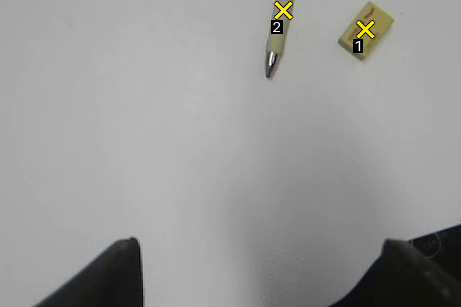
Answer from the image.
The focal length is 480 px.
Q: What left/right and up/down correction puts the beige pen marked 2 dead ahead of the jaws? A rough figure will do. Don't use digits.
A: Right by one inch and up by two inches
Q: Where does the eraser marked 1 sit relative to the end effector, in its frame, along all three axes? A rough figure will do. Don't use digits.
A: Right by three inches, up by one inch and forward by eight inches
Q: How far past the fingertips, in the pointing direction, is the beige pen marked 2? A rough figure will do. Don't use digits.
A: Eight inches
